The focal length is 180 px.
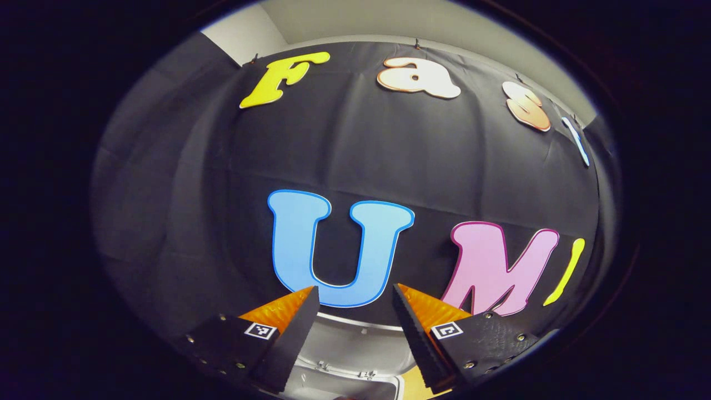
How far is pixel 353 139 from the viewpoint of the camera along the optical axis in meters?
0.38

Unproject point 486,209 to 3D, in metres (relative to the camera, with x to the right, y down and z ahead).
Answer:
(0.286, 0.010, 0.315)

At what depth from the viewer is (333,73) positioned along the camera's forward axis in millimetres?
414

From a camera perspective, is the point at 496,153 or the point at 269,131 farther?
the point at 269,131

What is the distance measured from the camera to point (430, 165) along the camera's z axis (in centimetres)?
35.3

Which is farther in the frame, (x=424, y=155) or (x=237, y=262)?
(x=237, y=262)

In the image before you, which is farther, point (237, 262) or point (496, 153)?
point (237, 262)

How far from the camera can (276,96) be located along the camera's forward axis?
0.42 m

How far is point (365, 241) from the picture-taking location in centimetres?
36.3

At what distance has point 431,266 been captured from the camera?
1.103 ft

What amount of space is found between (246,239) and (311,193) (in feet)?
0.81

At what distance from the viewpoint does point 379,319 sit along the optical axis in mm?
347

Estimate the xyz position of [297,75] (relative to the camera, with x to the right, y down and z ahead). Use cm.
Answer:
(-19.8, -50.0, 42.4)

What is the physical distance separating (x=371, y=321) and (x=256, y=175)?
51.8 cm

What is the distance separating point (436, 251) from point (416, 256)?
0.148 feet

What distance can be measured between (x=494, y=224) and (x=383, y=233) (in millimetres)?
255

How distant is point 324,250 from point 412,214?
206mm

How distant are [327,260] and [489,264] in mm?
374

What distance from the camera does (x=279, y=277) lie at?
388 mm

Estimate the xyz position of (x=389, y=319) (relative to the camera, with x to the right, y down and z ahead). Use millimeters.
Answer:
(82, 315, 343)

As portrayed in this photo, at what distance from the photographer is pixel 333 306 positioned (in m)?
0.36
